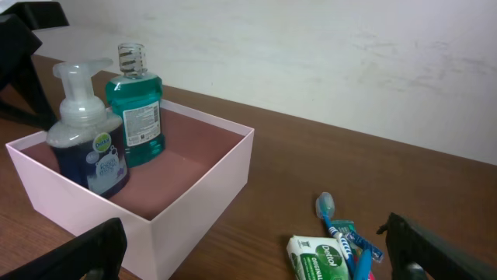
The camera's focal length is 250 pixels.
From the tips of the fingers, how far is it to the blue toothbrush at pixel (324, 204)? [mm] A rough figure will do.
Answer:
Around 262 millimeters to the blue toothbrush at pixel (324, 204).
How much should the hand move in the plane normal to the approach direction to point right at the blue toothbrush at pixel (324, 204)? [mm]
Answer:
The alignment correction needed for the blue toothbrush at pixel (324, 204) in gripper coordinates is 102 millimeters to the right and 144 millimeters down.
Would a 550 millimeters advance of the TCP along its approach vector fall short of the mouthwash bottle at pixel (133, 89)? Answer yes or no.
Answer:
no
